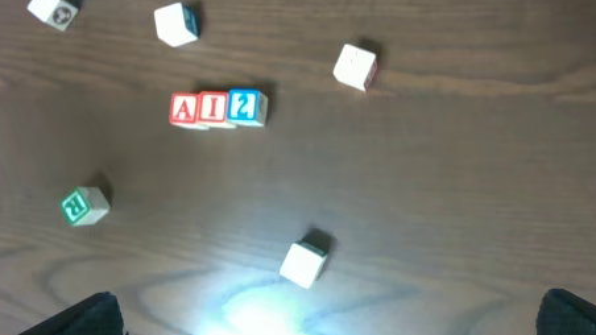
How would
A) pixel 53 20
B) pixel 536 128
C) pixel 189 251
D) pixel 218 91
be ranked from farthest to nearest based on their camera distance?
pixel 53 20
pixel 189 251
pixel 218 91
pixel 536 128

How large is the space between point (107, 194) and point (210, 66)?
178mm

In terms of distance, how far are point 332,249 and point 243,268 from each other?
0.305 feet

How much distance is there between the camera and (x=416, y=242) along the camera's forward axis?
1.274 ft

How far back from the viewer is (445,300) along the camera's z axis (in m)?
0.38

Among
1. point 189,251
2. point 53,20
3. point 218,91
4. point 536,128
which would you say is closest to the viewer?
point 536,128

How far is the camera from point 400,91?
402 mm

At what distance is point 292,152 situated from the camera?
16.75 inches

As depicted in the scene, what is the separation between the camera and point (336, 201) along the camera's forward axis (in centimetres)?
41.0

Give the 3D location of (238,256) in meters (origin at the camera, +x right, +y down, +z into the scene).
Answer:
(-0.059, 0.089, 0.432)

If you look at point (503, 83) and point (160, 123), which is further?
point (160, 123)

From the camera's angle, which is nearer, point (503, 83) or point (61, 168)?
point (503, 83)

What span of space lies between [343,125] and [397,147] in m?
0.06

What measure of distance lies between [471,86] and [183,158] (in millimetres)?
294

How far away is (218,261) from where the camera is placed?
1.433 feet

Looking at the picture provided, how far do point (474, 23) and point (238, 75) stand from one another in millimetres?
236

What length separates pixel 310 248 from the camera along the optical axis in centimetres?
39.2

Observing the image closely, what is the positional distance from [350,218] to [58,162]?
334 mm

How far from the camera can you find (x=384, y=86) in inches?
15.99

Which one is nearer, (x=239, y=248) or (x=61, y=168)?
(x=239, y=248)

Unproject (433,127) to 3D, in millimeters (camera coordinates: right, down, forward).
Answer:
(126, -37, 392)

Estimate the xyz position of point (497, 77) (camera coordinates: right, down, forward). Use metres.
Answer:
(0.183, -0.083, 0.380)

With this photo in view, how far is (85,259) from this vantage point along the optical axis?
47.7 centimetres
